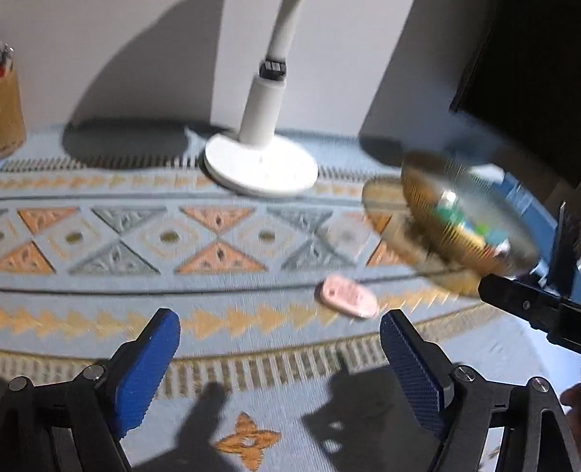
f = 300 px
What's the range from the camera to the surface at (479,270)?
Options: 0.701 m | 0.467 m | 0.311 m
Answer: 0.311 m
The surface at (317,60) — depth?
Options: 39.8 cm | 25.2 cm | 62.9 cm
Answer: 39.8 cm
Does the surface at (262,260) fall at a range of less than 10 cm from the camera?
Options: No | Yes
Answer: No
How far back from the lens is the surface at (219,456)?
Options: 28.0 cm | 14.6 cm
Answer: 14.6 cm
